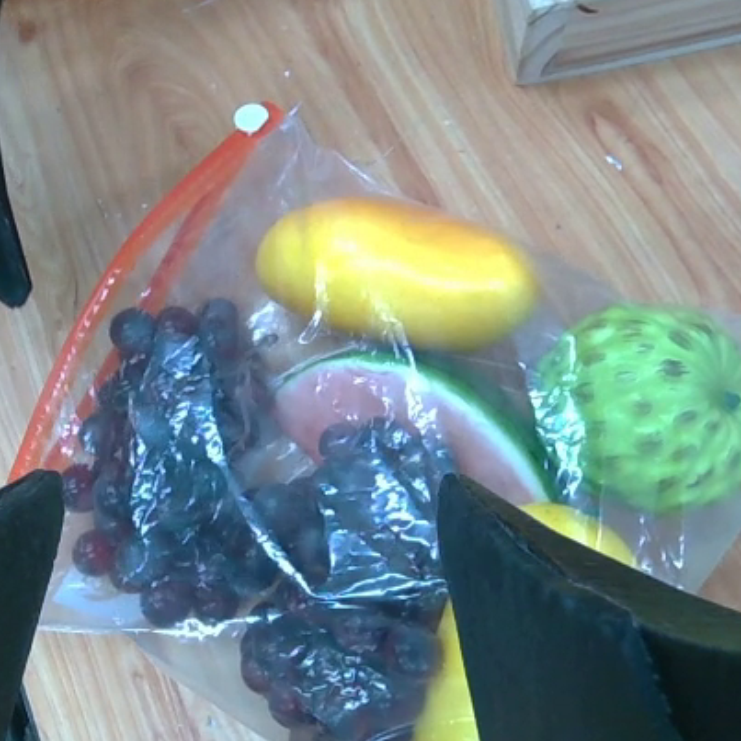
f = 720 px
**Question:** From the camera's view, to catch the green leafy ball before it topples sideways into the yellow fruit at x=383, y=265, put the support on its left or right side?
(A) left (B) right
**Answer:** A

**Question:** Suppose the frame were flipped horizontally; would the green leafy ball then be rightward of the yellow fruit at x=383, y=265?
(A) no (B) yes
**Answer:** A

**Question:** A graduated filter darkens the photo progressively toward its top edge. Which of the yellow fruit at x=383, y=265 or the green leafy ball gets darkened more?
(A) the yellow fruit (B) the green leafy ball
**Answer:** A

